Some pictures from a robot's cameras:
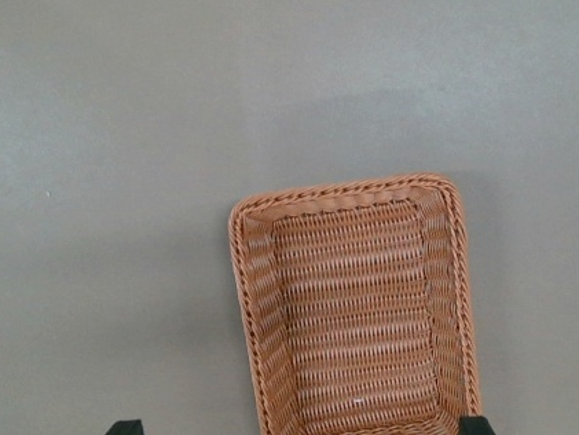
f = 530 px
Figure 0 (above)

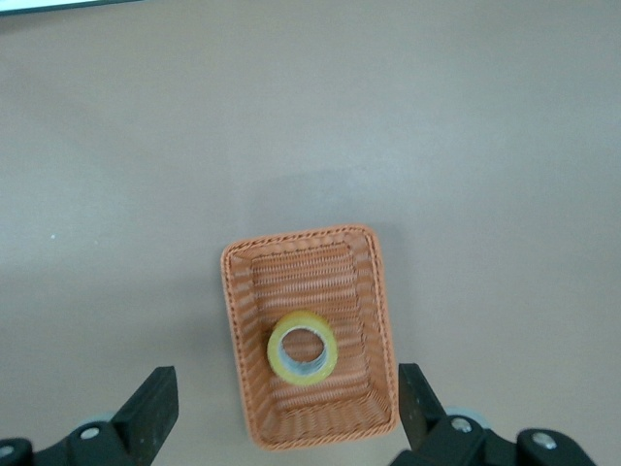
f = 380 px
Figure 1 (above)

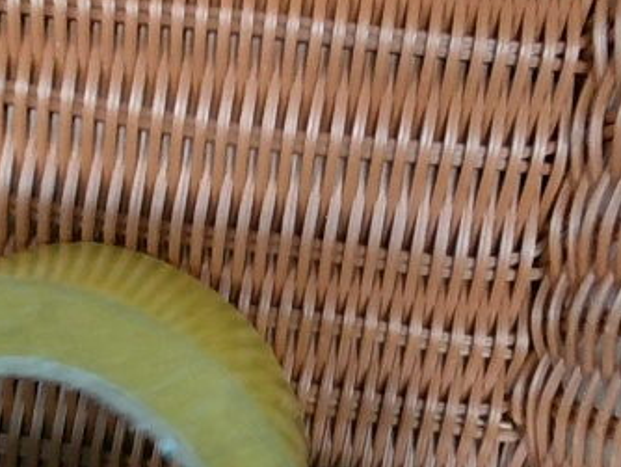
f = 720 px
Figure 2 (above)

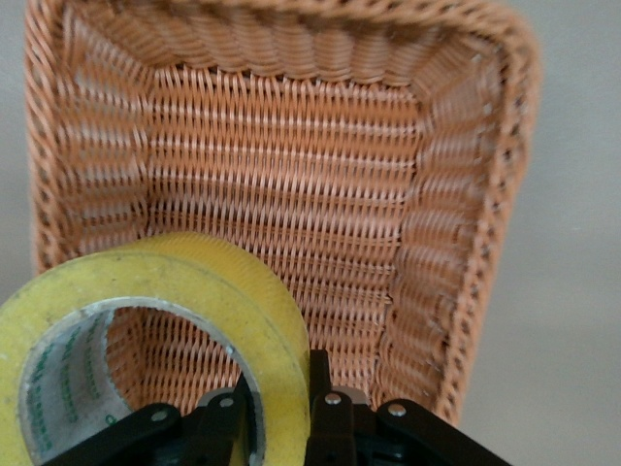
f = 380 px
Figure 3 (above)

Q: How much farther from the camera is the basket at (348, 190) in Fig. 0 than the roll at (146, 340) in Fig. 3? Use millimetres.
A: 296mm
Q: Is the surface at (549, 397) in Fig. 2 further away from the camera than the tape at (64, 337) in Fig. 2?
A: yes
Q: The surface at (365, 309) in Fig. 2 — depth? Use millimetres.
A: about 177mm
